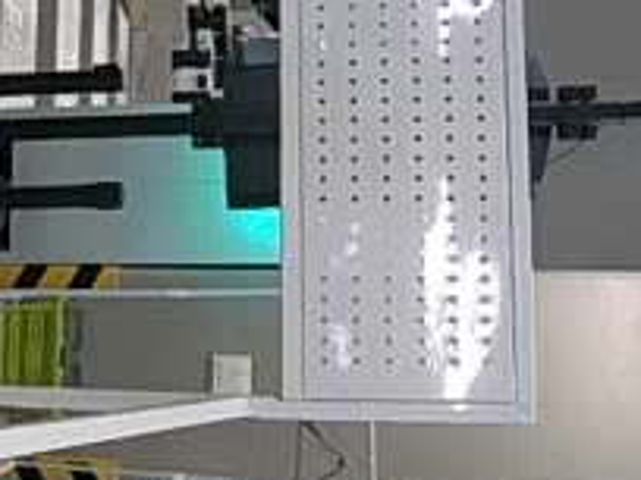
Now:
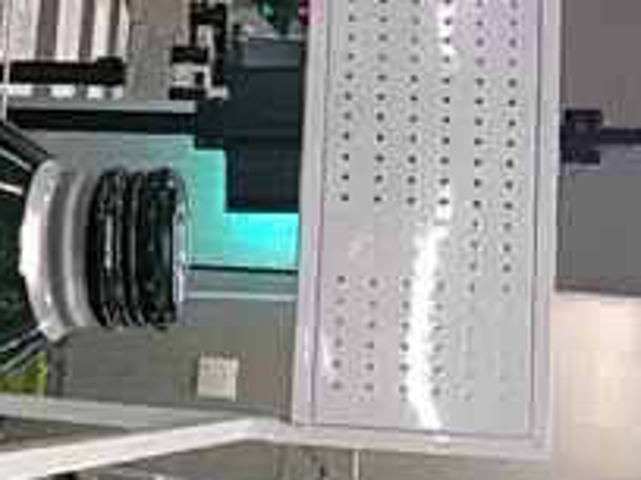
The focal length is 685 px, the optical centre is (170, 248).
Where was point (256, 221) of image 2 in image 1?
[259, 217]
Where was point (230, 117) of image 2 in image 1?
[232, 116]
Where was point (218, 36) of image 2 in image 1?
[218, 38]
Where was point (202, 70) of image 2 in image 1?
[204, 73]
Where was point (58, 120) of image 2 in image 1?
[56, 129]
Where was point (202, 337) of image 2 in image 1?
[215, 336]
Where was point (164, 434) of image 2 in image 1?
[160, 413]
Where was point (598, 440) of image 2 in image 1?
[616, 417]
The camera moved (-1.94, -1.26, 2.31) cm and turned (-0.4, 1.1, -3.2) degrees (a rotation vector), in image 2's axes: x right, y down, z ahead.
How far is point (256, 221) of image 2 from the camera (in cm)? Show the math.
Same point in image 1: (259, 217)
Lens distortion: small
Without the rotation = (259, 217) rotated by (0.4, -1.1, 3.2) degrees = (247, 217)
Parallax in x = 247 - 256 = -9 px, too small to triangulate
Depth by eye ≈ 224.5 cm
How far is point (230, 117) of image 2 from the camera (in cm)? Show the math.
Same point in image 1: (232, 116)
Lens distortion: small
Without the rotation = (232, 116) rotated by (0.4, -1.1, 3.2) degrees = (226, 115)
Parallax in x = 226 - 230 = -4 px, too small to triangulate
Depth by eye ≈ 146.2 cm
